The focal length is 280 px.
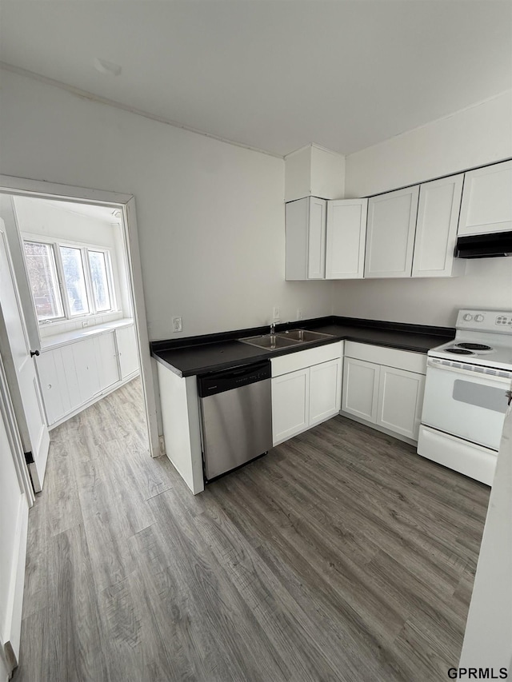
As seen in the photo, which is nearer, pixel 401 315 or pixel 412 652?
pixel 412 652

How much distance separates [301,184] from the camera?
2.79m

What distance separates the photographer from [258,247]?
286cm

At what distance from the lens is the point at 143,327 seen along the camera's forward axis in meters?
2.27

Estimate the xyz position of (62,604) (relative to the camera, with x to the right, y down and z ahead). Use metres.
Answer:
(-0.94, 1.29, 1.37)

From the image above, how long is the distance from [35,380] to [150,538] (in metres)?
1.86

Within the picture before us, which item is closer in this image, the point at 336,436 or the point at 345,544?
the point at 345,544

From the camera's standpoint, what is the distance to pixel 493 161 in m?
2.09

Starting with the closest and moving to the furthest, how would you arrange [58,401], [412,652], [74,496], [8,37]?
[412,652] → [8,37] → [74,496] → [58,401]

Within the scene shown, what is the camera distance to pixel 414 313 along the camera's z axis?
2918 mm

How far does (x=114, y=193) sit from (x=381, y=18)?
5.97 feet

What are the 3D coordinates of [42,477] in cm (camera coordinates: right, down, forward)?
(-167, 107, 221)

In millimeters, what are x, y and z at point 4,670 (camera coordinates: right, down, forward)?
(-956, 1252, 1067)

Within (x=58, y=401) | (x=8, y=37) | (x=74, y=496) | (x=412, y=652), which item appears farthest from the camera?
(x=58, y=401)

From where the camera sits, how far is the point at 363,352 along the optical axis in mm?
2771

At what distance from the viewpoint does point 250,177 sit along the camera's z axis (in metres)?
2.69

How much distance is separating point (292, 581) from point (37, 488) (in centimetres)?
194

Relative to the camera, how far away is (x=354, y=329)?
330cm

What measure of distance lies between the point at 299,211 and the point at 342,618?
3.03m

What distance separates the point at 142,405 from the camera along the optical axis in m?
3.56

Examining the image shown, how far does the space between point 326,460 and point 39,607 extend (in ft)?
6.42

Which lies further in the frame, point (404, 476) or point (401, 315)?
point (401, 315)

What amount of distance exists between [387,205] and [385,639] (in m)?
3.04
